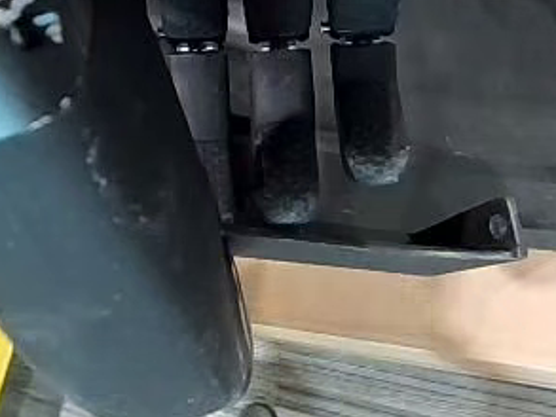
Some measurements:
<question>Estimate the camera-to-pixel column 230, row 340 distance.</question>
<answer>approximately 88 millimetres</answer>
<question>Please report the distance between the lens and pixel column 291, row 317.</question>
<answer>approximately 662 millimetres</answer>
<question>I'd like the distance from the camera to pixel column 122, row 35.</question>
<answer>approximately 57 millimetres</answer>
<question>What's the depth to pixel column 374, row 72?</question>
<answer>approximately 122 millimetres</answer>
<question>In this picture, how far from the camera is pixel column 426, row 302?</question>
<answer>approximately 609 millimetres</answer>
